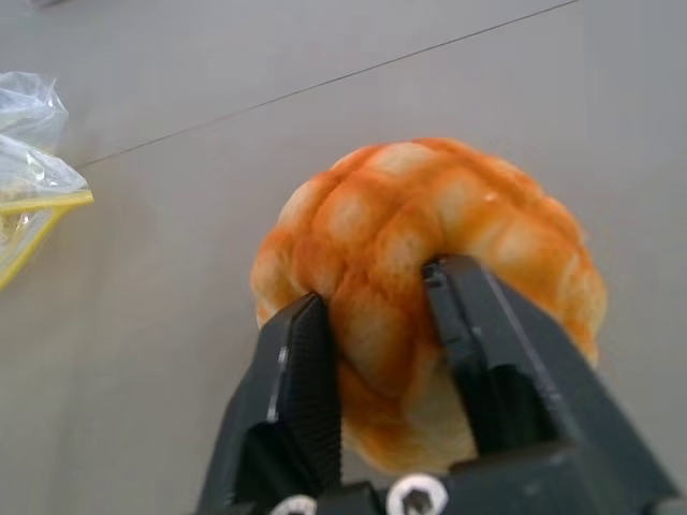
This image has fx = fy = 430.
ok so the point at x=428, y=122 and the point at x=309, y=273, which one is further away from the camera in this shot The point at x=428, y=122.
Could you estimate how far the point at x=396, y=395 is from the camera? The camera is 8.7 cm from the point at x=396, y=395.
distance from camera to the orange bun at pixel x=429, y=246? 8.6 cm or so.
